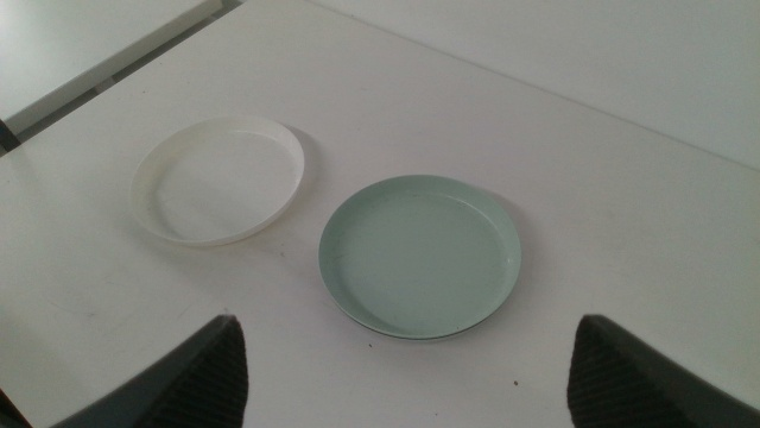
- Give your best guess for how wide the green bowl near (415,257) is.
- Approx. 18.8 centimeters
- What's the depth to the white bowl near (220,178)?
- Approx. 59.7 centimeters
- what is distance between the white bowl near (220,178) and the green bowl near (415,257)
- Approx. 24.0 centimeters
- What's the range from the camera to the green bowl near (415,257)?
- Approx. 51.5 centimeters
